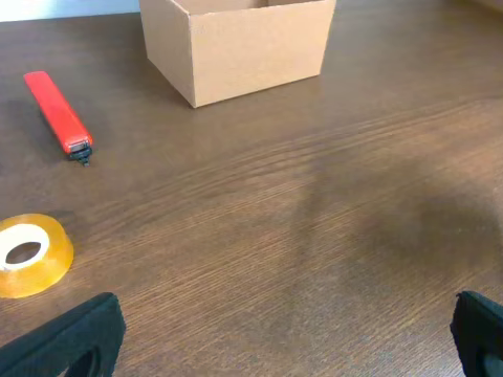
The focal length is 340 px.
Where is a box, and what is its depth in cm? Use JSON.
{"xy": [232, 47], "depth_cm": 35.8}
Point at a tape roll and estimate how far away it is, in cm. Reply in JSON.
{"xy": [13, 281], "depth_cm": 20.8}
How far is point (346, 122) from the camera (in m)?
0.407
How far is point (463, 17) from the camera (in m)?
0.770
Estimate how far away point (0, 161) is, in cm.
29.1
